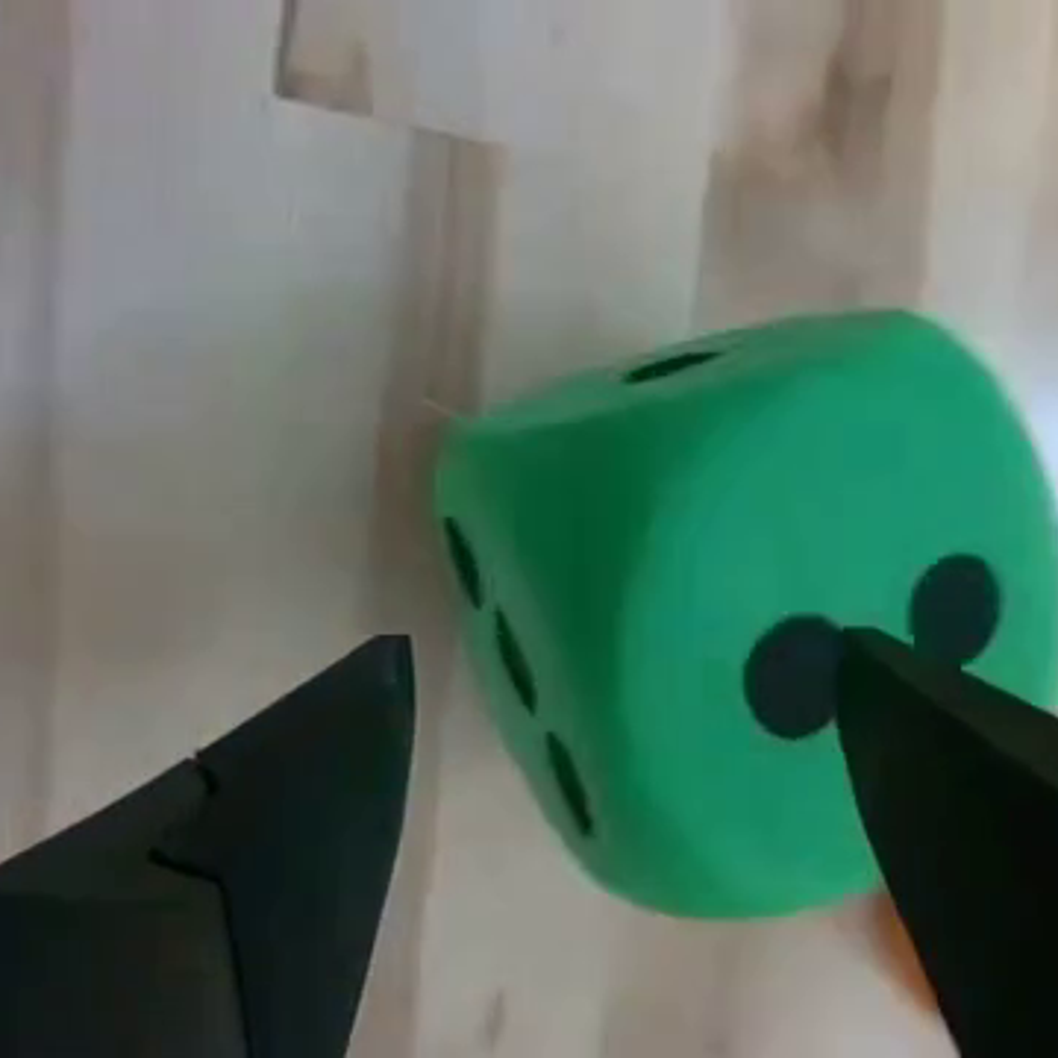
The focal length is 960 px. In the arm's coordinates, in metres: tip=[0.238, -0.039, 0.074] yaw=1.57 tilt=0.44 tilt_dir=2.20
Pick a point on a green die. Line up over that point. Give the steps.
Green die: at (727, 495)
Where the gripper would land: (603, 660)
Error right in the picture ≈ 0.016 m
Error up in the picture ≈ 0.021 m
Picture right, in the arm's axes = (cos(yaw), sin(yaw)) = (cos(1.57), sin(1.57)) = (0.001, 1.000)
Picture up, in the arm's axes = (-sin(yaw), cos(yaw)) = (-1.000, 0.001)
Move = error right × picture right + error up × picture up = 0.016 × (0.001, 1.000) + 0.021 × (-1.000, 0.001) = (-0.021, 0.016) m
New position = tip + move = (0.238, -0.039) + (-0.021, 0.016) = (0.217, -0.023) m
Length of the move = √((-0.021)² + 0.016²) = 0.026 m
Lined up before moving (within 0.02 m)? 0.026 ≥ 0.02, so no
